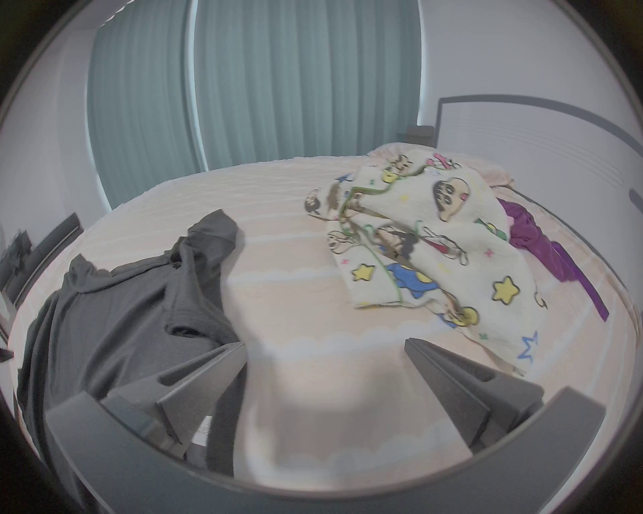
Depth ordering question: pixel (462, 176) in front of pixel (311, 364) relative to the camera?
Nope.
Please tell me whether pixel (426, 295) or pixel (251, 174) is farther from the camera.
Pixel (251, 174).
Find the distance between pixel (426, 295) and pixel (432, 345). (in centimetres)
6.0 centimetres.
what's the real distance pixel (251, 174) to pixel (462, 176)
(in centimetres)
70.0 centimetres.
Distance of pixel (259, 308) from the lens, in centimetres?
14.3 centimetres.
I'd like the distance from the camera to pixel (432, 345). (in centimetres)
7.5 centimetres.
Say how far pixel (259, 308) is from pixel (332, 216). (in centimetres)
16.4 centimetres.
